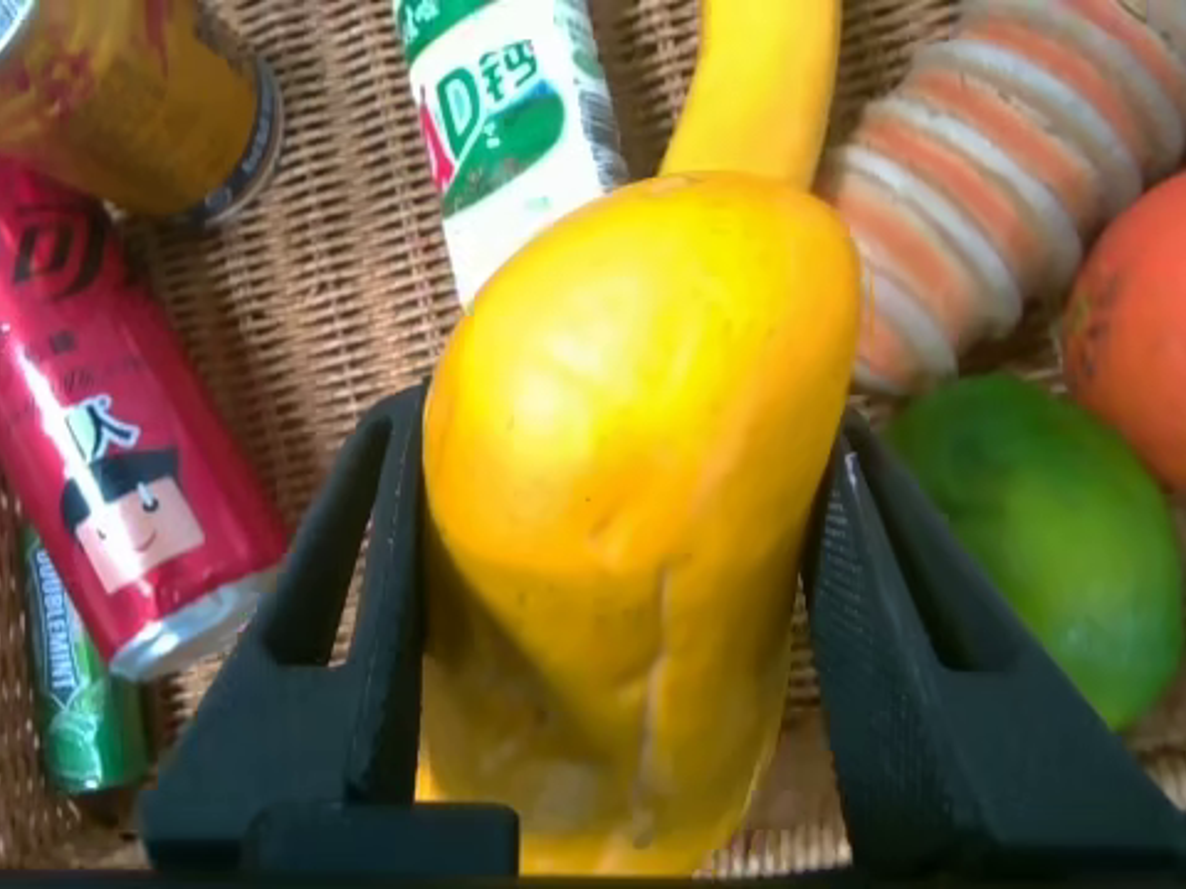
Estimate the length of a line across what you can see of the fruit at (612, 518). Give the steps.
True size ~ 5.2 cm
Edge pixels: (426, 481), (796, 556)
Size in the image = sqrt((796 - 426)**2 + (556 - 481)**2) = 378 px
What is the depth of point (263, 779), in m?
0.077
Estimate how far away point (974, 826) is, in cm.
7.4
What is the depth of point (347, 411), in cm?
25.0
